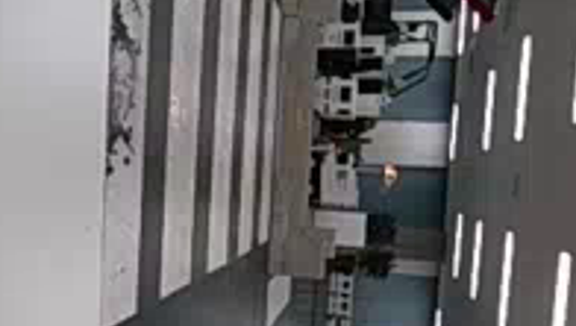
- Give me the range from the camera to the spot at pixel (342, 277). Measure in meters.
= 13.16
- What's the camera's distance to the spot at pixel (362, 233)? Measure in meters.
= 11.00
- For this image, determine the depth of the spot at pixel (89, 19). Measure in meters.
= 0.51
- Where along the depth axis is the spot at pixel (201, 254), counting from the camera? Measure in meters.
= 3.82
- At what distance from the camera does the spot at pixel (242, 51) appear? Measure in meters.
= 4.68
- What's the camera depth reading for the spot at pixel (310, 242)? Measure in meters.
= 6.71
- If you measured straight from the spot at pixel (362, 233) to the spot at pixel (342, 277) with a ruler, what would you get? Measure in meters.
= 2.44
